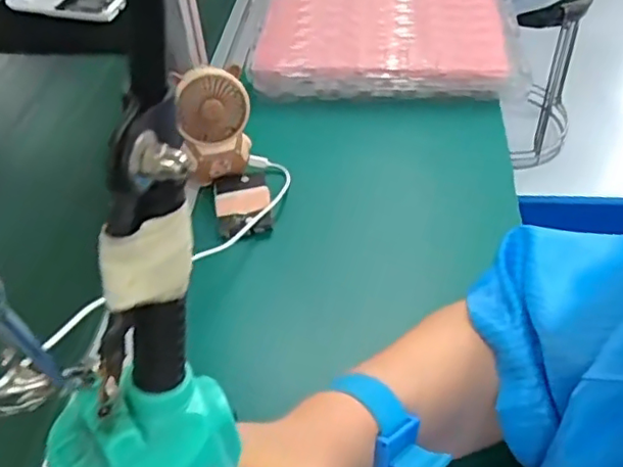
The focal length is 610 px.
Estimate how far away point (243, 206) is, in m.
0.546
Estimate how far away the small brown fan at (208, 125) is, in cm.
55.0
